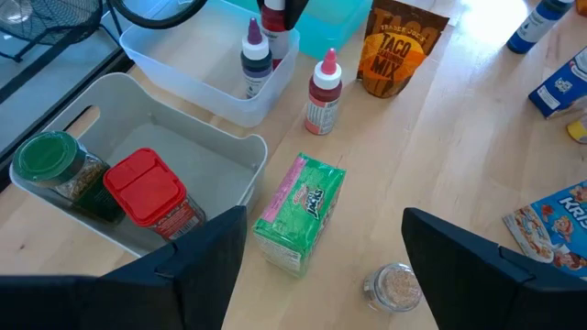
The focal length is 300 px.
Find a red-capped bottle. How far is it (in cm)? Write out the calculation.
Position in the image: (321, 115)
Edges: (309, 89), (340, 93)
Span in the image = √((340 − 309)² + (93 − 89)²) = 31 px
Physical span ≈ 3.2 cm
Depth = focal length × physical span / span in the image = 300 × 3.2 / 31 = 31.0 cm
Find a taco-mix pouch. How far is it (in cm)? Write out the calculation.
Position in the image: (404, 27)
Edges: (364, 41), (423, 60)
Span in the image = √((423 − 364)² + (60 − 41)²) = 62 px
Physical span ≈ 7.2 cm
Depth = focal length × physical span / span in the image = 300 × 7.2 / 62 = 34.8 cm
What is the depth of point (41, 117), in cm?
34.0
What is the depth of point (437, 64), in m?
0.433
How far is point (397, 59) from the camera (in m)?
0.348
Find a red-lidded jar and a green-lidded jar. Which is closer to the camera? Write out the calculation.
Red-lidded jar: pixel (145, 187), depth ≈ 24.3 cm
Green-lidded jar: pixel (53, 163), depth ≈ 22.1 cm
Depths: 22.1 < 24.3
Closer to the camera: green-lidded jar
